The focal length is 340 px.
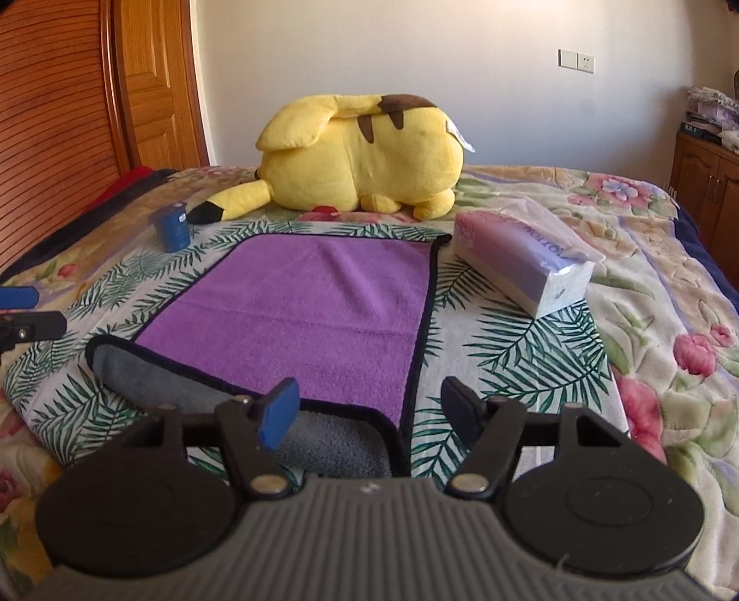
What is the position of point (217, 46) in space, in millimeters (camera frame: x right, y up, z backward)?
(-829, 1388, -1325)

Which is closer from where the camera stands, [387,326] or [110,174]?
[387,326]

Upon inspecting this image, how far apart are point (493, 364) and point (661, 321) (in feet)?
0.89

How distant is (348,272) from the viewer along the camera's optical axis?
37.9 cm

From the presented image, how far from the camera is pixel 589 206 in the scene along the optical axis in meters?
0.61

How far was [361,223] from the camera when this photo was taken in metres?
0.51

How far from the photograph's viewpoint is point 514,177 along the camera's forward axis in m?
0.72

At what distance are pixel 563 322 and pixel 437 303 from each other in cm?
13.3

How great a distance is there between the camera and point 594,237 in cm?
49.7

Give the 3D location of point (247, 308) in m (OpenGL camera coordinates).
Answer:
(-0.128, -0.005, -0.340)

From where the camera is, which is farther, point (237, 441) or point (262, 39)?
point (262, 39)

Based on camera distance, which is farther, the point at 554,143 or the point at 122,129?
the point at 554,143

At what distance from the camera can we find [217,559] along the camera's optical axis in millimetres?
36

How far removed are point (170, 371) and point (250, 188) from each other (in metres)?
0.44

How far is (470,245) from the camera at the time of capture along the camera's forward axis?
1.256 ft

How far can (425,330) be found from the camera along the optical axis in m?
0.30

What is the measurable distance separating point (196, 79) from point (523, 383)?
2071 millimetres

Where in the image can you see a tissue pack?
[522, 264]
